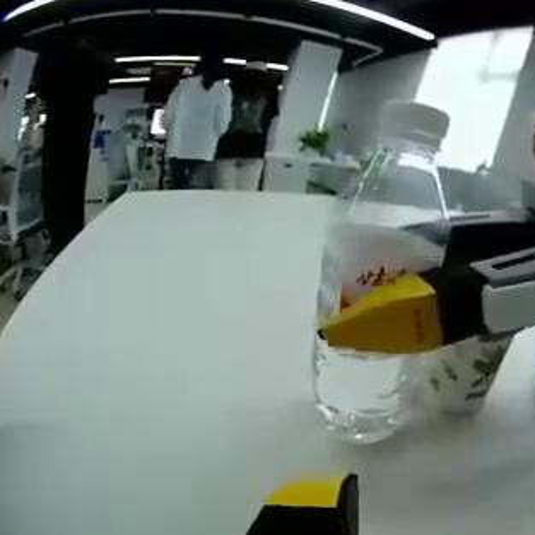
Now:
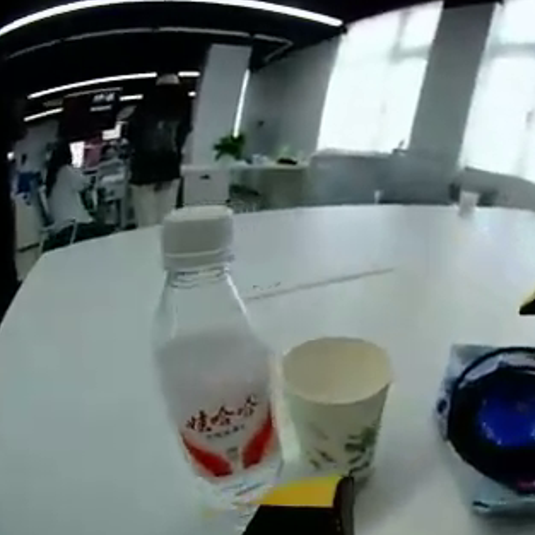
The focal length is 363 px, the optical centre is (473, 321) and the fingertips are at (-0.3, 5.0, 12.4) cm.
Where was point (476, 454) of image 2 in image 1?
out of view
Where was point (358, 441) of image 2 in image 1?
[486, 362]
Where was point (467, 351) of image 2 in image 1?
out of view
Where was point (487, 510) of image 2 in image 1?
out of view
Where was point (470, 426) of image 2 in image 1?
out of view
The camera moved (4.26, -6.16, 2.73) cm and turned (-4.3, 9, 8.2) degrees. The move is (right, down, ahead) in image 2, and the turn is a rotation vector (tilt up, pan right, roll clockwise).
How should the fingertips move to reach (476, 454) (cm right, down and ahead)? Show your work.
In image 1: out of view, so can't triangulate
Depth ≈ 24.7 cm
Right of the camera ≈ 0.2 cm
Down from the camera ≈ 9.5 cm
Offset = (right, down, depth) - fingertips = (0.2, 9.5, 24.7) - (-0.3, 5.0, 12.4) = (0.5, 4.5, 12.3) cm
Would the fingertips close on that exact spot? no
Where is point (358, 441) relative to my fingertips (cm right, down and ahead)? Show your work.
In image 1: (486, 362)
Lens distortion: too large to triangulate
Depth ≈ 19.6 cm
Right of the camera ≈ -6.7 cm
Down from the camera ≈ 7.0 cm
Offset = (right, down, depth) - fingertips = (-6.7, 7.0, 19.6) - (-0.3, 5.0, 12.4) = (-6.4, 2.0, 7.2) cm
Would the fingertips close on that exact spot? no
